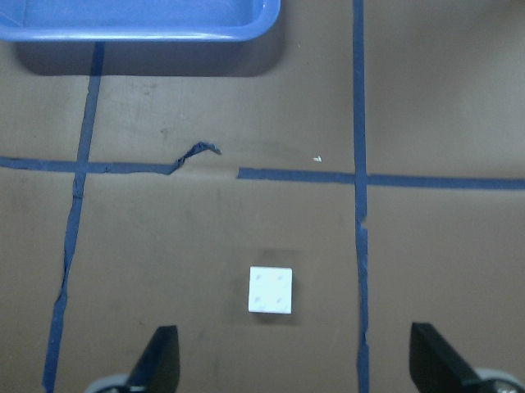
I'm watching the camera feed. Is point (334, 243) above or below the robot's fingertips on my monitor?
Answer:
Above.
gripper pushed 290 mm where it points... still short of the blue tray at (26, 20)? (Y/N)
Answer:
N.
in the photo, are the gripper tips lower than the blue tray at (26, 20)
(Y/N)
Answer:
Y.
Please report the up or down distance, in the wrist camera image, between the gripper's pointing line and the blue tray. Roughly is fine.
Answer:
Up: 201 mm.
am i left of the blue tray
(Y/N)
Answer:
N.
